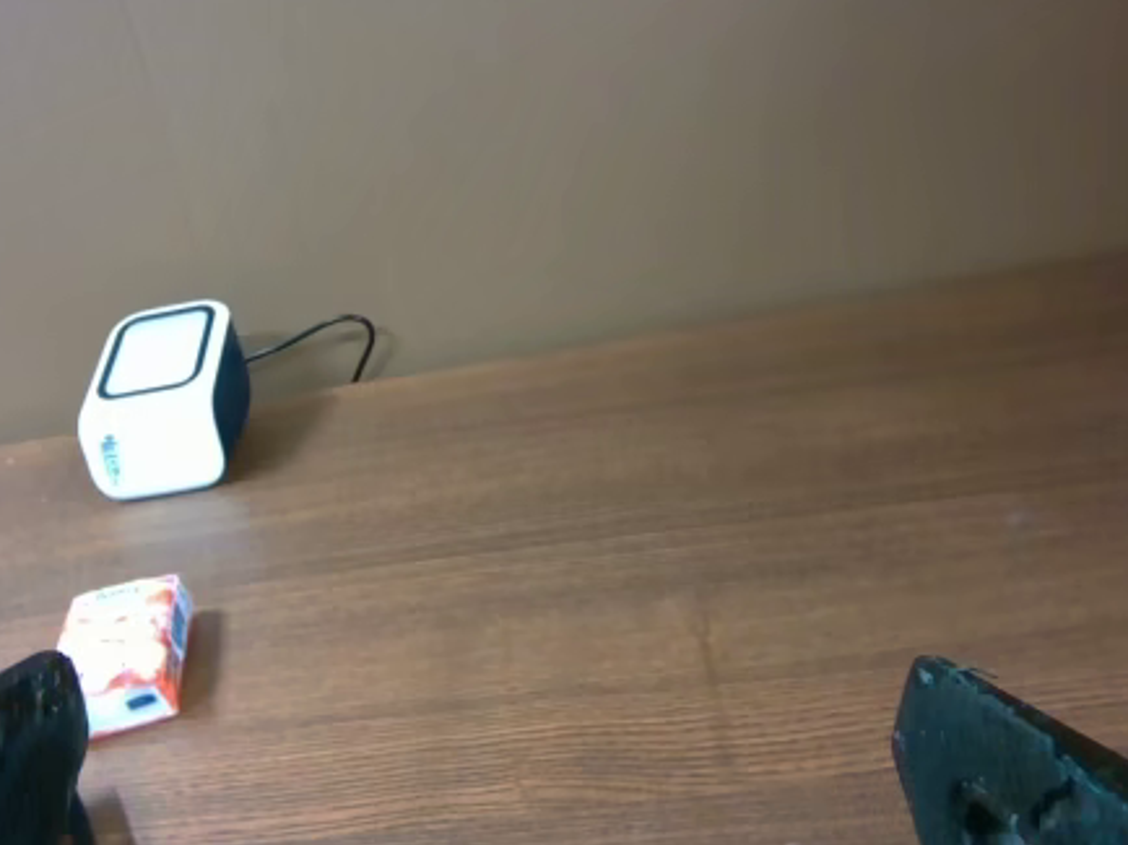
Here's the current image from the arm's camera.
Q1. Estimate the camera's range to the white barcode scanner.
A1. 0.520 m

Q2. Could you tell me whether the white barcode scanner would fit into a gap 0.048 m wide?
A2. No

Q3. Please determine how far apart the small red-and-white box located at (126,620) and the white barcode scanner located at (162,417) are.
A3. 0.169 m

